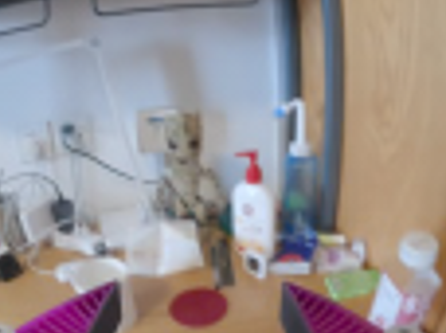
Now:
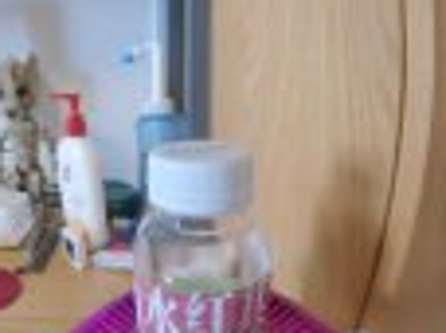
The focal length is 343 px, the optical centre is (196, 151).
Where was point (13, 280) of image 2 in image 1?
[216, 295]
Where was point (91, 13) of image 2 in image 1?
[220, 58]
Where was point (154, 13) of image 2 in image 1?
[272, 56]
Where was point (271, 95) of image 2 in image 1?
[406, 165]
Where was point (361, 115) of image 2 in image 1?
out of view
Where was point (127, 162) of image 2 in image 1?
hidden
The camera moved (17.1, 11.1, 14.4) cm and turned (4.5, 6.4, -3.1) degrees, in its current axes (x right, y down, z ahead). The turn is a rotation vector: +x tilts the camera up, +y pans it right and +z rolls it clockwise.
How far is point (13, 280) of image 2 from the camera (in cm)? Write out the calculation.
In image 1: (216, 295)
Lens distortion: too large to triangulate
Depth ≈ 32.8 cm
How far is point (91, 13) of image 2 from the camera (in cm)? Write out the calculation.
In image 1: (220, 58)
Lens distortion: too large to triangulate
Depth ≈ 56.8 cm
